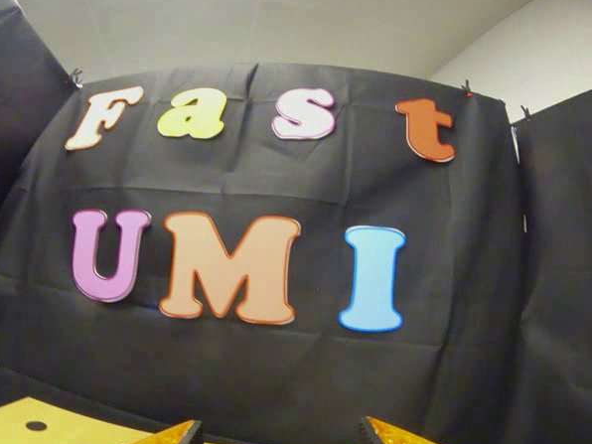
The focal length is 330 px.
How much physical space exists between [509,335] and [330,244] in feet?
1.933

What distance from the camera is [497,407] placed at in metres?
0.655

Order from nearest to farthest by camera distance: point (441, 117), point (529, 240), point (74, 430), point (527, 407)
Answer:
1. point (74, 430)
2. point (527, 407)
3. point (529, 240)
4. point (441, 117)

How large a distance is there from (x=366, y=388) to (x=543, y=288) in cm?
62.9

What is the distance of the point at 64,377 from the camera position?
2.308 ft

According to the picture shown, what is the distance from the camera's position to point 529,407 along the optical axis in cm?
60.4

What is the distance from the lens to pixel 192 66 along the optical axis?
1.148 m

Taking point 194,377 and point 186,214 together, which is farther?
point 186,214

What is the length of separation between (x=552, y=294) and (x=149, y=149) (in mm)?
1314

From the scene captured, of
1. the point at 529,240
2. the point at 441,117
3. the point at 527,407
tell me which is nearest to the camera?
the point at 527,407

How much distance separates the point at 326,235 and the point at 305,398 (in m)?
0.474

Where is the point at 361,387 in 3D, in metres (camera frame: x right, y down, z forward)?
(0.169, 0.448, 0.696)

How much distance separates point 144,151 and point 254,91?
430mm

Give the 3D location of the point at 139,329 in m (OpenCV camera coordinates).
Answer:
(-0.424, 0.308, 0.767)

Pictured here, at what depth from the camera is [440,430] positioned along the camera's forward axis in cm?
63.6

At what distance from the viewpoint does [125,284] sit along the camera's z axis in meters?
0.805

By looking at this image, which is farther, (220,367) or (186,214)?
(186,214)

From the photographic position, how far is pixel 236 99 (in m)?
1.045

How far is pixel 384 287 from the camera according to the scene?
0.788 m

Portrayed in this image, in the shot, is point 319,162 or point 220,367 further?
point 319,162

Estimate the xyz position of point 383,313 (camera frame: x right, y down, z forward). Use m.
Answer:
(0.222, 0.246, 0.765)

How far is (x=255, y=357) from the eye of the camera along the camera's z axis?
740mm

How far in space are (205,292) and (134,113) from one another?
0.801 meters
